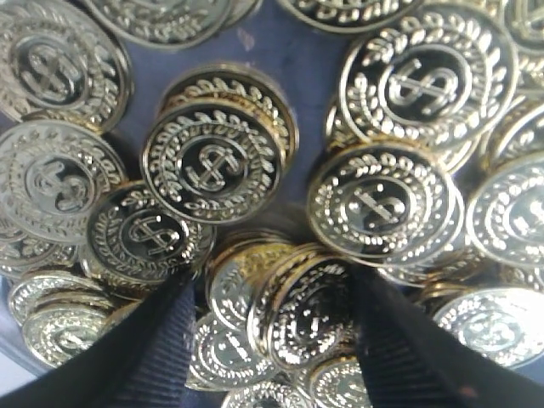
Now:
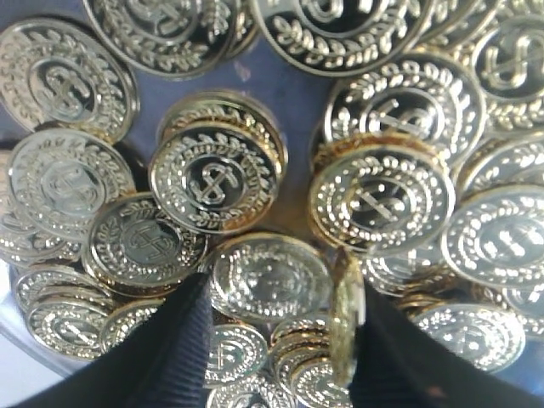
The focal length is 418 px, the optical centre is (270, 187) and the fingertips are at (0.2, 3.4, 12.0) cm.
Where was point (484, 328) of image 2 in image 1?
[516, 314]
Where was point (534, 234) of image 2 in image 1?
out of view
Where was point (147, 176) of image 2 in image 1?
[138, 162]
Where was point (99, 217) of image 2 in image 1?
[92, 212]
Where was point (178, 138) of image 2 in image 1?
[172, 118]
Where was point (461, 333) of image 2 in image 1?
[493, 321]
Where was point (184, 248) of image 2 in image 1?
[189, 242]
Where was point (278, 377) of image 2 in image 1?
[295, 381]
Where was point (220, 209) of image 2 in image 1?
[220, 196]
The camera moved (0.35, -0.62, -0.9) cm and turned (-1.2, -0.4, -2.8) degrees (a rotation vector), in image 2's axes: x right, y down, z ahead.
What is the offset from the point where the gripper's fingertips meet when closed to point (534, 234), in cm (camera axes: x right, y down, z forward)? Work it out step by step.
Match in image 1: out of view, so can't triangulate
Depth by eye: about 10.2 cm
Right of the camera = (x - centre x) * depth / focal length = (534 - 270) * 10.2 / 418 = 6.4 cm
Down from the camera = (y - centre y) * depth / focal length = (234 - 187) * 10.2 / 418 = 1.1 cm
Offset = (right, down, depth) - fingertips = (6.4, 1.1, 10.2) - (0.2, 3.4, 12.0) = (6.2, -2.3, -1.8) cm
Between the fingers? no
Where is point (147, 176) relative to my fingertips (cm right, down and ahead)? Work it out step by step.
Match in image 1: (138, 162)
Lens distortion: small
Without the rotation = (138, 162) rotated by (1.2, 0.4, 2.8) degrees = (143, 147)
Parallax in y = 147 - 176 = -29 px
Pixels from centre = 147 - 187 = -40 px
Depth = (focal length * move down - pixels from centre * move ahead) / parallax = (418 * (-0.62) - (-40) * (-0.9)) / (-29) = (-259.16 - 36) / (-29) = -295.16 / (-29) = 10.2 cm
Right of the camera = (x - centre x) * depth / focal length = (147 - 270) * 10.2 / 418 = -3.0 cm
Down from the camera = (y - centre y) * depth / focal length = (176 - 187) * 10.2 / 418 = -0.3 cm
Offset = (right, down, depth) - fingertips = (-3.0, -0.3, 10.2) - (0.2, 3.4, 12.0) = (-3.2, -3.7, -1.8) cm
Between the fingers? no
